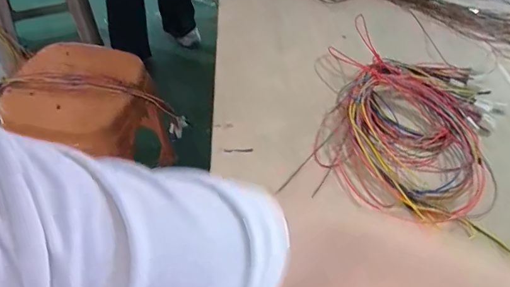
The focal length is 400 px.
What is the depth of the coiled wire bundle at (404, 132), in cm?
60.3
